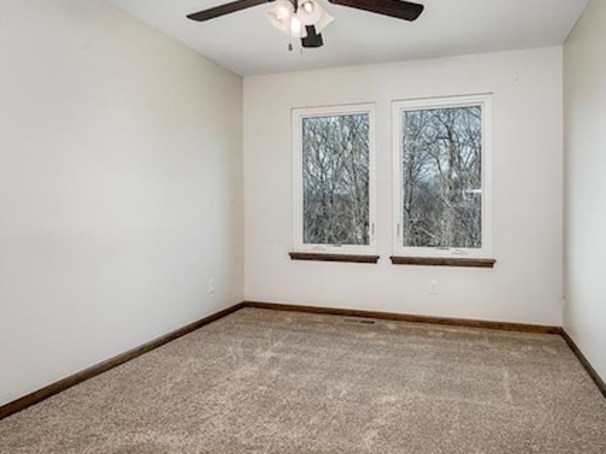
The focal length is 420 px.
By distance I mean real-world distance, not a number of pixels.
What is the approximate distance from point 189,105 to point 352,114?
1.49m

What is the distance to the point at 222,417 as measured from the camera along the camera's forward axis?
2.24 meters

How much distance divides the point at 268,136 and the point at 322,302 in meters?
1.76

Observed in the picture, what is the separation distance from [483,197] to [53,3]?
3.35 meters

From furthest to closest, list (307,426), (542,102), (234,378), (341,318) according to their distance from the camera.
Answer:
(341,318) → (542,102) → (234,378) → (307,426)

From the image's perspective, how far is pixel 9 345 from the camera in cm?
237

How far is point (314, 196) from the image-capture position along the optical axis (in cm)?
422

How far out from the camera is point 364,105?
3922 millimetres

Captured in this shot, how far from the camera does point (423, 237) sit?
3.80 metres

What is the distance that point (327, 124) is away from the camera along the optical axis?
414cm

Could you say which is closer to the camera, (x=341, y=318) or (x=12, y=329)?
(x=12, y=329)

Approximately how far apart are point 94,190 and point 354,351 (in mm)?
2084

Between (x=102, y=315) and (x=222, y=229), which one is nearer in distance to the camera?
(x=102, y=315)

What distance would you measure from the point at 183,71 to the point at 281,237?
5.83 feet

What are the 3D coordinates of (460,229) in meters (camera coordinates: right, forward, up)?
(1.42, 3.67, -0.02)

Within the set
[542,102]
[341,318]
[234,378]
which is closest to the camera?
[234,378]

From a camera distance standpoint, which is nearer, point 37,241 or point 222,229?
point 37,241

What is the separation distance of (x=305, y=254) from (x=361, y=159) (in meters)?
1.08

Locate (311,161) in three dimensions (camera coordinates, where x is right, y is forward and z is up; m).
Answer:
(0.10, 4.22, 0.67)

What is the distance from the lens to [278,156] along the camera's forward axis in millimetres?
4290

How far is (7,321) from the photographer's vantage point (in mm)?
2353

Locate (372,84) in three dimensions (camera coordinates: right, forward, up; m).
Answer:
(0.66, 3.86, 1.34)

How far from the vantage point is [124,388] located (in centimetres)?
265
